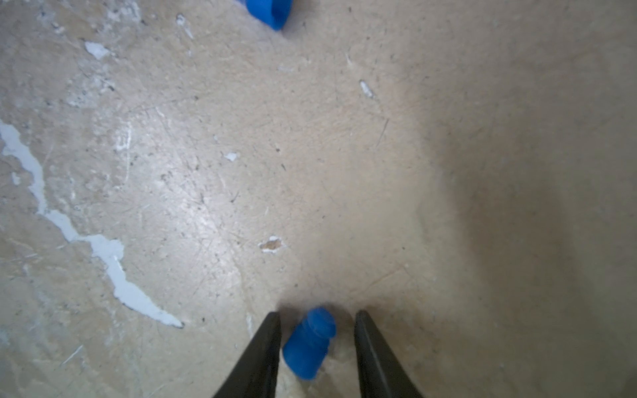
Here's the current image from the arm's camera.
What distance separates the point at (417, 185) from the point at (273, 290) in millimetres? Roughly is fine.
73 mm
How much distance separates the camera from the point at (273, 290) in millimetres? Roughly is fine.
97 mm
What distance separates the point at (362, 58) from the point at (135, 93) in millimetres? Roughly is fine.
92 mm
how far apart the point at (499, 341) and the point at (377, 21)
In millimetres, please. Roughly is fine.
135 mm
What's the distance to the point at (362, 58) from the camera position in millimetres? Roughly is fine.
88 mm
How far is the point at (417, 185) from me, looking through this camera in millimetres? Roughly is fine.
92 mm
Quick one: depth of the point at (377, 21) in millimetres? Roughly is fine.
86 mm
